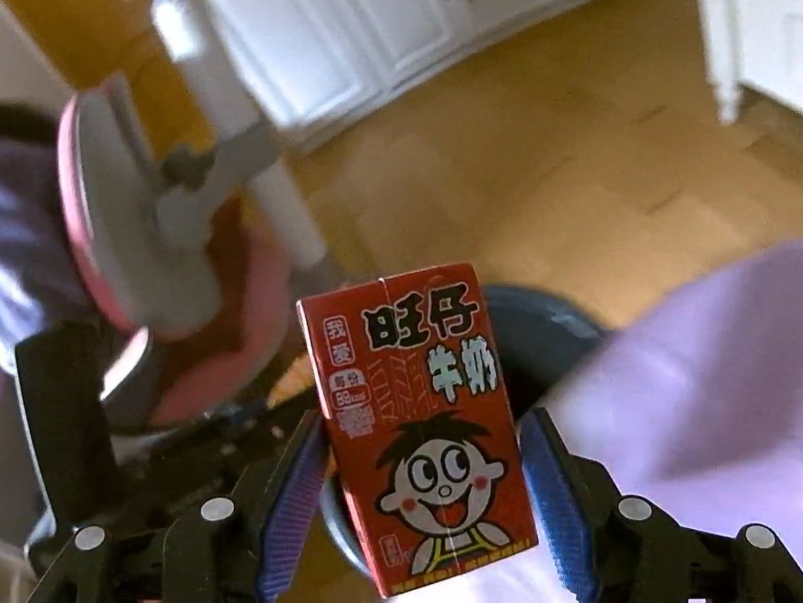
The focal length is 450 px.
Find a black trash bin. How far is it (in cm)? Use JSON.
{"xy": [544, 333], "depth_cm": 40.0}
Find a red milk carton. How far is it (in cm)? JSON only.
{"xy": [402, 353], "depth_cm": 11.8}
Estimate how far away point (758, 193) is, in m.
0.80
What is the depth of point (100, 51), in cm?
181.6
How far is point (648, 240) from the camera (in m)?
0.88
